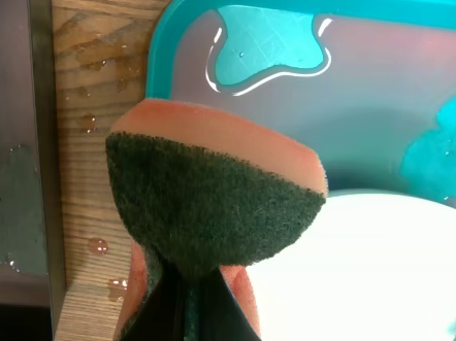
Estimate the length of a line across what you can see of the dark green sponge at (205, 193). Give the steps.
Physical size ≈ 3.0 cm
Edge pixels: (175, 264), (222, 154)
Apparent size = √((222 - 175)² + (264 - 154)²) = 120 px
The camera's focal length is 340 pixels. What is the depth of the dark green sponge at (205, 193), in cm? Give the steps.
Distance from the camera = focal length × physical size / apparent size = 340 × 3.0 / 120 = 8.5 cm
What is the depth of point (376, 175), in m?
0.221
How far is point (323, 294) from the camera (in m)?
0.237
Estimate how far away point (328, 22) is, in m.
0.193
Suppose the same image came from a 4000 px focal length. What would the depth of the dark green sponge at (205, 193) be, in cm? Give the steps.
Distance from the camera = focal length × physical size / apparent size = 4000 × 3.0 / 120 = 100.0 cm
